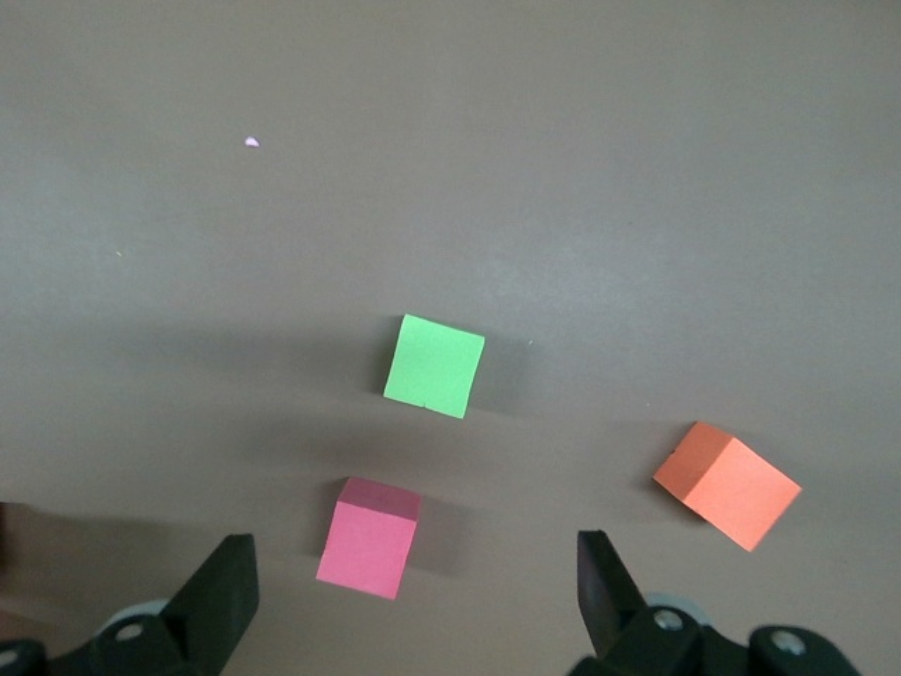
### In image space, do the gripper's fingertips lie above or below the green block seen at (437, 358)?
Below.

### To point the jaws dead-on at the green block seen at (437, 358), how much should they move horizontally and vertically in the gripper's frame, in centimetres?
0.1 centimetres right, then 2.2 centimetres up.

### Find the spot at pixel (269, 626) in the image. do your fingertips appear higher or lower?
Higher.

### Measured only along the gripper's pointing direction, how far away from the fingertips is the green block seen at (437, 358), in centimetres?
Roughly 21.7 centimetres.

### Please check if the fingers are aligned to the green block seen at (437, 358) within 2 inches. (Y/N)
Y.

